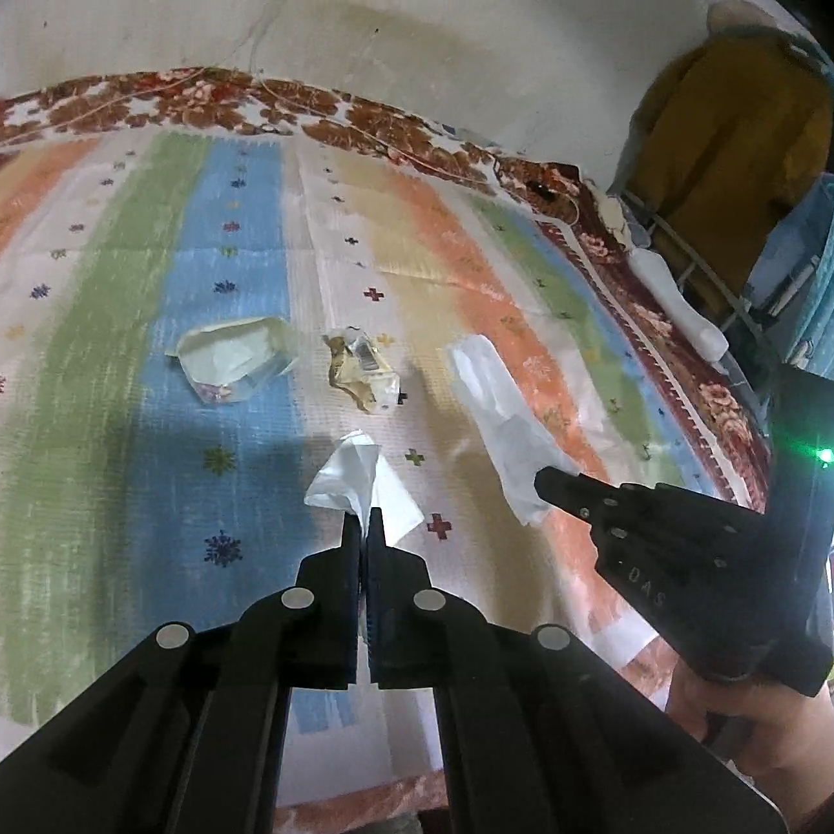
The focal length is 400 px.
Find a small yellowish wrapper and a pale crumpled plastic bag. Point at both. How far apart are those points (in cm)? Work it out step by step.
Small yellowish wrapper: pixel (365, 378), depth ≈ 29.7 cm
Pale crumpled plastic bag: pixel (236, 359), depth ≈ 26.5 cm
Offset in the image plane ≈ 9.1 cm
Depth offset = 29.7 - 26.5 = 3.2 cm
Straight-line distance = sqrt(offset in the image plane^2 + depth offset^2) = sqrt(9.1^2 + 3.2^2) = 9.6 cm
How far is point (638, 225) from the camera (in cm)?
90.3
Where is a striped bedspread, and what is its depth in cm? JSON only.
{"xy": [109, 335], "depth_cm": 26.4}
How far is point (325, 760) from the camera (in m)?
0.156
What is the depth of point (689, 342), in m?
0.702
